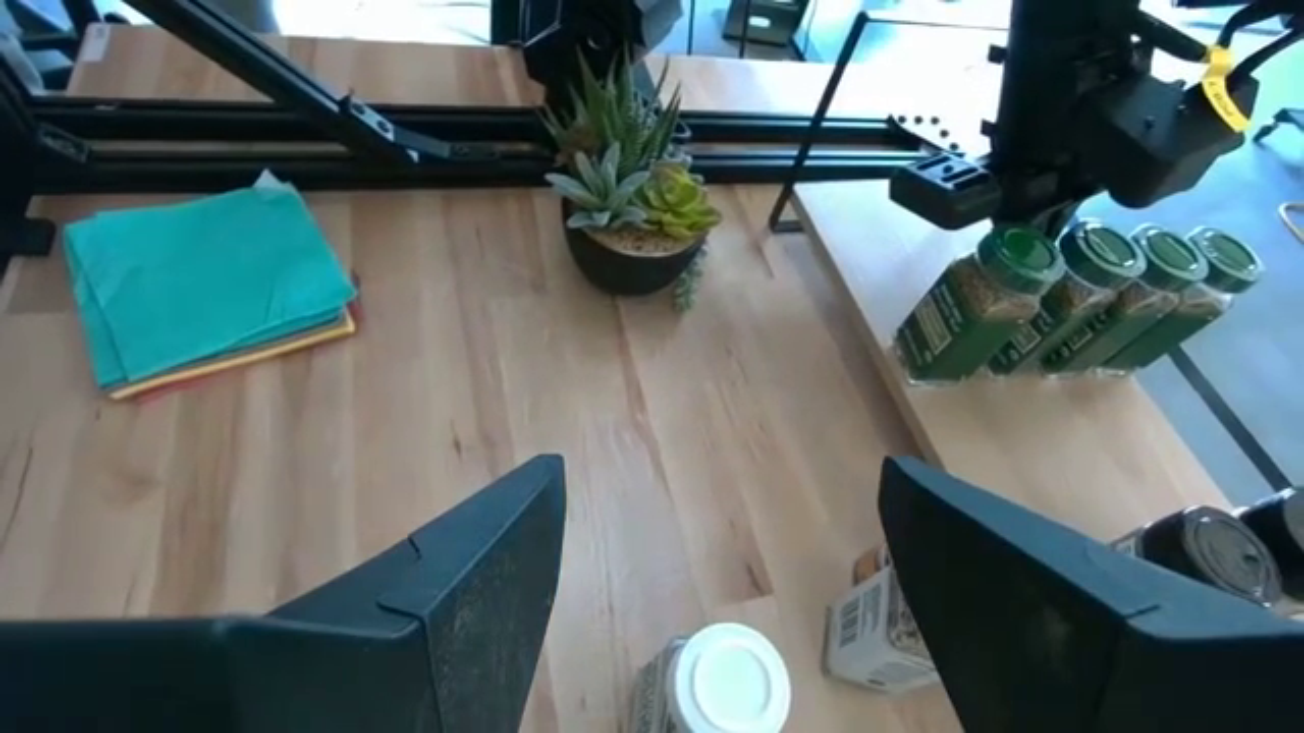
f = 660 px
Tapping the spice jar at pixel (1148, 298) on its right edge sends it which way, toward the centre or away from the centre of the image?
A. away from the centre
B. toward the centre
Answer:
B.
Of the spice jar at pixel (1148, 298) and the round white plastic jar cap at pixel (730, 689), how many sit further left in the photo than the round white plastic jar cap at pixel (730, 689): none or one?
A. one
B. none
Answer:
B.
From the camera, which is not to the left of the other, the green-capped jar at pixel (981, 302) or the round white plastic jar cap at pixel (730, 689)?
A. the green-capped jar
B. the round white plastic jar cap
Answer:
A.
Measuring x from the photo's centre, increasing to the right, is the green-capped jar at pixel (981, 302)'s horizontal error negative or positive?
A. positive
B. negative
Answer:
A.
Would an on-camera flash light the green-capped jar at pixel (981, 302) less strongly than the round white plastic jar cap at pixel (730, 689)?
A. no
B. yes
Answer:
B.
